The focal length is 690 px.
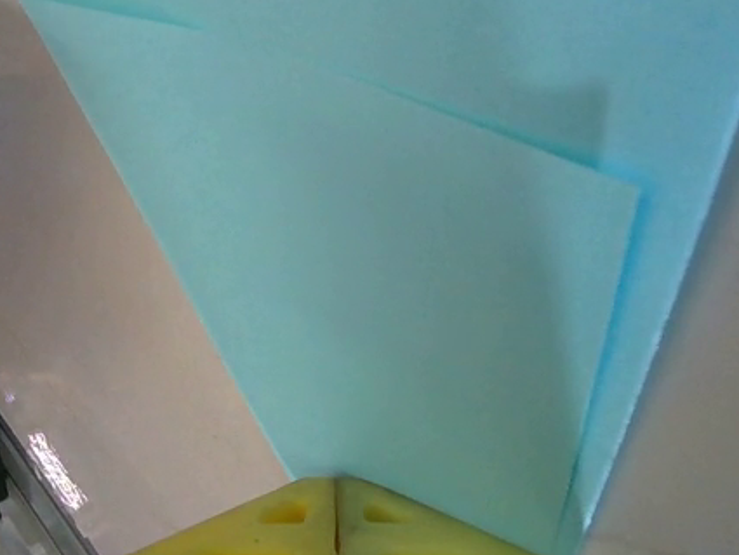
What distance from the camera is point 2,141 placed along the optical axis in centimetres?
14.8

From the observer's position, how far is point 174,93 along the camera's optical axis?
92 millimetres

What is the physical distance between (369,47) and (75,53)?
66mm

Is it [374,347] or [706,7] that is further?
[374,347]

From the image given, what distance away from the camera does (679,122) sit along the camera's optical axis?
4.9cm

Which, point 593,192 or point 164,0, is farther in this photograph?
point 164,0

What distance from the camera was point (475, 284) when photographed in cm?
6.7

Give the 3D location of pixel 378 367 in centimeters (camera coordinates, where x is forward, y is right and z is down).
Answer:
(8.1, 0.1, 1.1)

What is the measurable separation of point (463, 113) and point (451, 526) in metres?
0.045

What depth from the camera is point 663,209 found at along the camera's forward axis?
0.170 ft

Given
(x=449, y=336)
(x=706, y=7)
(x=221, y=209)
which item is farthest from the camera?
(x=221, y=209)

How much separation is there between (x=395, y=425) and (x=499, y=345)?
21 millimetres

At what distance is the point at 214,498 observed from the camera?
0.419ft

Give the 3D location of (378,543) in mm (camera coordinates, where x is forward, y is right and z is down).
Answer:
(73, 1, 28)

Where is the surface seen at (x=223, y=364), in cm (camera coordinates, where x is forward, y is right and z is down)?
(10.8, -2.3, 1.4)

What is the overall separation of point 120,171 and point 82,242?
0.029m

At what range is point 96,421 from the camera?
16.4 cm

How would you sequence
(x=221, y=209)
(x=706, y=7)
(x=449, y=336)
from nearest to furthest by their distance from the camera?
(x=706, y=7), (x=449, y=336), (x=221, y=209)

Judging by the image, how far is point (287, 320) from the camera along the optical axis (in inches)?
3.60

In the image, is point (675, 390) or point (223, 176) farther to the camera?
point (223, 176)

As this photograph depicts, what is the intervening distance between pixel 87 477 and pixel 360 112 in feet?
0.512

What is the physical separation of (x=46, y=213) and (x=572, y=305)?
12.1 centimetres

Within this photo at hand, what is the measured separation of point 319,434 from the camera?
9.5 cm
